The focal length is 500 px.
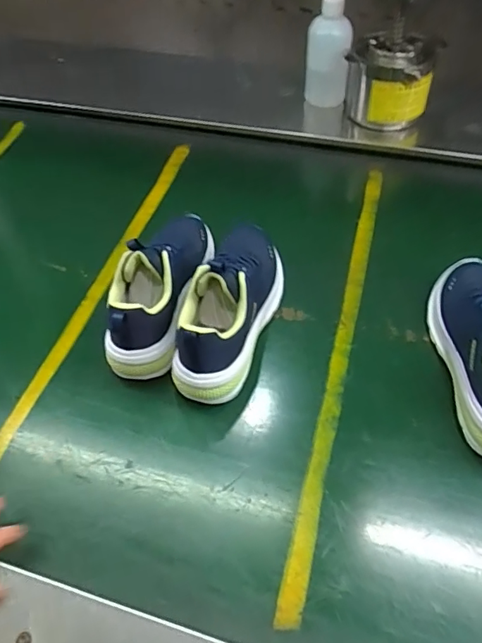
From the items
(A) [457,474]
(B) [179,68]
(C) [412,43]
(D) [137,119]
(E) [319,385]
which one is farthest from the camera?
(B) [179,68]

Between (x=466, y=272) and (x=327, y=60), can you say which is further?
(x=327, y=60)

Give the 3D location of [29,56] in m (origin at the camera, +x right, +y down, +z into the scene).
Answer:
(-0.460, -0.576, 1.092)

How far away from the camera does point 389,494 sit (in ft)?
1.66

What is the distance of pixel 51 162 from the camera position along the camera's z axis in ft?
3.02

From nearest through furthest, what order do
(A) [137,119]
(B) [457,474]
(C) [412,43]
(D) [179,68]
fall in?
(B) [457,474] → (C) [412,43] → (A) [137,119] → (D) [179,68]

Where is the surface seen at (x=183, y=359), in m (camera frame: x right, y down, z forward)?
(-0.061, 0.040, 0.537)

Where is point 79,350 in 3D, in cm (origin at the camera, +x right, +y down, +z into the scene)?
(-20.6, 3.7, 64.0)

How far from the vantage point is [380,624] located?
43.8cm

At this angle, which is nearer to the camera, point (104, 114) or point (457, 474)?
point (457, 474)

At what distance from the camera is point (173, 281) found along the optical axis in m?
0.59

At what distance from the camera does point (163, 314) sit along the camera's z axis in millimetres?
568

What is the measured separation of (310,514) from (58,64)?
1053mm

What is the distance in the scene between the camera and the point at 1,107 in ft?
3.38

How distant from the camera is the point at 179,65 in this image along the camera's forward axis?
107.4 centimetres

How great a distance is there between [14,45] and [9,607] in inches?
44.70

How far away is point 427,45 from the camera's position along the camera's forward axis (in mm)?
808

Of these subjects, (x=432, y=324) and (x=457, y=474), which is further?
(x=432, y=324)

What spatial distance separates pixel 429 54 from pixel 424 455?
0.66m

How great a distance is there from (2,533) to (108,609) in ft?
0.41

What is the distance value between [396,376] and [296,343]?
0.13 metres

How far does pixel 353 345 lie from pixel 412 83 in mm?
462

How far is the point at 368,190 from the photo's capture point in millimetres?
800
